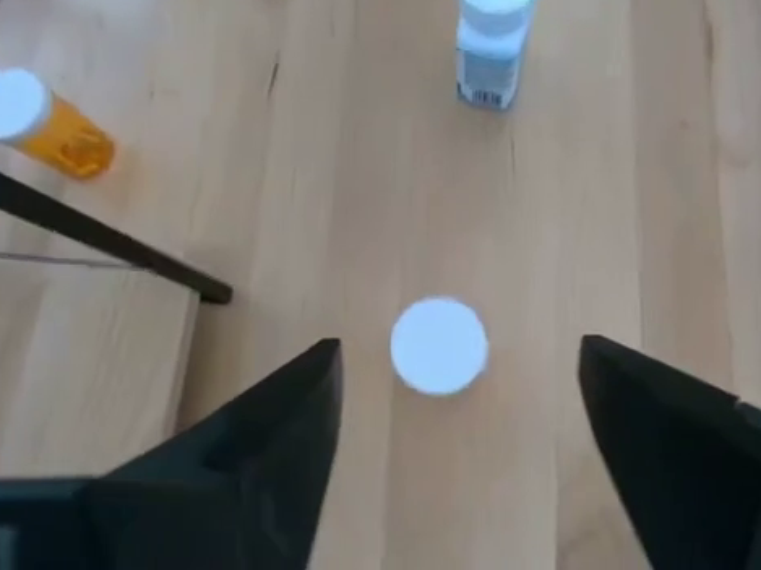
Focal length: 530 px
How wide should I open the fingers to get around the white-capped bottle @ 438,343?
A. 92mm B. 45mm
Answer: B
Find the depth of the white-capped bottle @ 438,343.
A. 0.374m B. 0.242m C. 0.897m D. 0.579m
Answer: B
